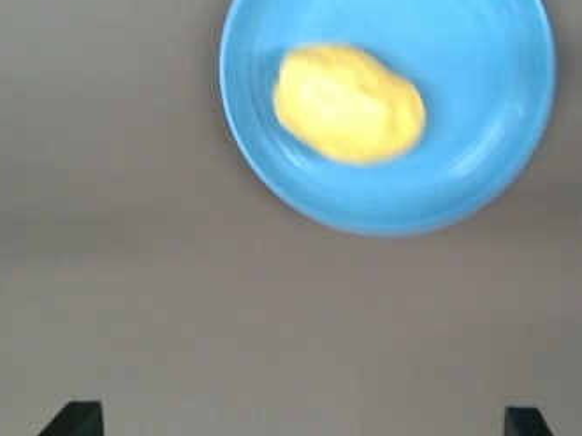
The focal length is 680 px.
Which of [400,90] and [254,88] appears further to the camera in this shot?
[254,88]

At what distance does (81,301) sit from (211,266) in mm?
100

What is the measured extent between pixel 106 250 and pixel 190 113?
0.118 metres

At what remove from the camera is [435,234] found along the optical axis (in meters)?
0.458

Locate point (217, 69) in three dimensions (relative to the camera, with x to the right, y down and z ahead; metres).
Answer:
(-0.047, -0.095, 0.435)

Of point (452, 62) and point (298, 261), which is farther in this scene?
point (298, 261)

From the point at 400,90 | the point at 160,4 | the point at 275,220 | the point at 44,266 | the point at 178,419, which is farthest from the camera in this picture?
the point at 178,419

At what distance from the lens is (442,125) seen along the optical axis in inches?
16.63

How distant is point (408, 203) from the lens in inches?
17.23

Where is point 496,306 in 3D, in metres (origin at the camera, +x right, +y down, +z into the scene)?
(0.145, 0.062, 0.472)

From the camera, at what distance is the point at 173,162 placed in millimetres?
461

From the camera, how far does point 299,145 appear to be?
1.433 feet

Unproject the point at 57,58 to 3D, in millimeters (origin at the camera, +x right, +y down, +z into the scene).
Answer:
(-149, -103, 444)

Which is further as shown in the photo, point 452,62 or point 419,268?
point 419,268

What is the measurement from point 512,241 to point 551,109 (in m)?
0.093

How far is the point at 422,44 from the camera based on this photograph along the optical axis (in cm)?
40.8

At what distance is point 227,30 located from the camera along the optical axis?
15.61 inches

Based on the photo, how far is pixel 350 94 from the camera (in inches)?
14.75

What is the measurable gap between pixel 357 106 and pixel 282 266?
147mm

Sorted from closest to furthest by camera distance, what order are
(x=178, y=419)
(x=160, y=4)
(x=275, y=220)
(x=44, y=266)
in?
(x=160, y=4) < (x=275, y=220) < (x=44, y=266) < (x=178, y=419)

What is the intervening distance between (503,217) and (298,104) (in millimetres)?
166

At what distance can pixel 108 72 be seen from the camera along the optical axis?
0.444 m

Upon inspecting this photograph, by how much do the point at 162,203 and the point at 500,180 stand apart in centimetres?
22.5
